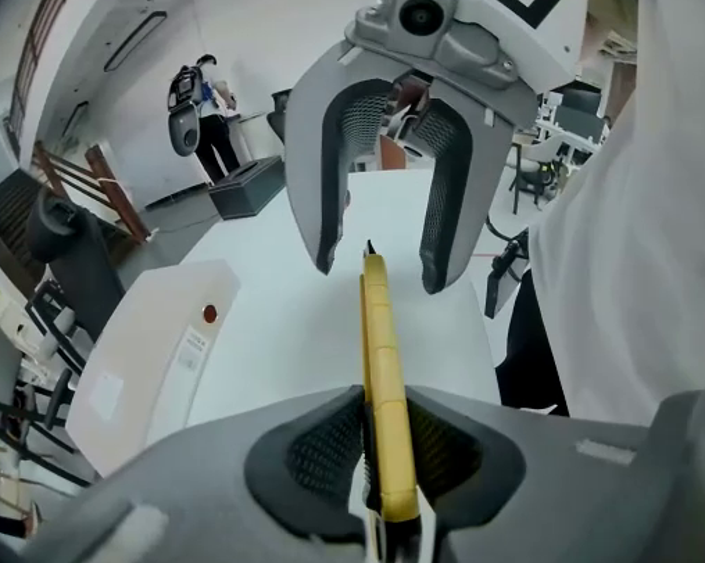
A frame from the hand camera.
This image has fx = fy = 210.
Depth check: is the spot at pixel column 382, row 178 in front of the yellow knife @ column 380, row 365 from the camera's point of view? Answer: No.
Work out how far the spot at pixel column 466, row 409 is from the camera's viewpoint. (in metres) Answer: 0.066
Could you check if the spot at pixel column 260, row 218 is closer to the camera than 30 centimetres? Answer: No.
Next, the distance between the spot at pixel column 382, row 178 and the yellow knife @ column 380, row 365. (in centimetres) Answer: 55.8
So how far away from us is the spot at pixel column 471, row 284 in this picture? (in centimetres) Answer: 25.4
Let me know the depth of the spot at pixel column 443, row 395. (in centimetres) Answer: 8.6
